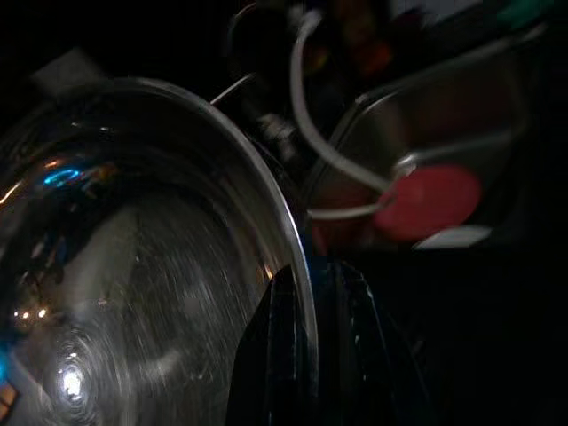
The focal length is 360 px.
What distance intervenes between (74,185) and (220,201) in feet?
0.26

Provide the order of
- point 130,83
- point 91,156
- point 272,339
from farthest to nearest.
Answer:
point 91,156 > point 130,83 > point 272,339

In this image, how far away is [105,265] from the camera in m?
0.16

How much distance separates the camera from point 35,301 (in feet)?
0.53

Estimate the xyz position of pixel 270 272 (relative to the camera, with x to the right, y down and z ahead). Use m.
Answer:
(-0.005, 0.019, 0.112)

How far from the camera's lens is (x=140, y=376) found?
0.454 feet

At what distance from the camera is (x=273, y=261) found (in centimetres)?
11.1

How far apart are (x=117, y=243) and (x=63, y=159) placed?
4.3cm

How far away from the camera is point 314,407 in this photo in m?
0.07

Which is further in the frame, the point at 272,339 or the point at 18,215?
the point at 18,215

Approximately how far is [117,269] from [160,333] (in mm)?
37

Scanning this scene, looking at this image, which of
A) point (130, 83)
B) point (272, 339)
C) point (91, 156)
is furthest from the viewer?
point (91, 156)

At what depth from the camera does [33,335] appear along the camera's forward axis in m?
0.16

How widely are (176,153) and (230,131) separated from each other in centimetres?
4.3

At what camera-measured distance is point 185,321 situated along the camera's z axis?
13.3 centimetres

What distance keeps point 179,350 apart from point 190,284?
0.079 ft

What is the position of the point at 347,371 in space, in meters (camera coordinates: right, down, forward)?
(0.012, 0.032, 0.071)

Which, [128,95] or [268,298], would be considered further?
[128,95]

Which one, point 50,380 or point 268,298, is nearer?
point 268,298

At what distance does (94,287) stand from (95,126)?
70mm

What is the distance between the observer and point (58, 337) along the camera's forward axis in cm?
15.6

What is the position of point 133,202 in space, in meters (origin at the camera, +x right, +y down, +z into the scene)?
(-0.065, -0.003, 0.153)

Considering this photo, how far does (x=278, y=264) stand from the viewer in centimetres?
10.9
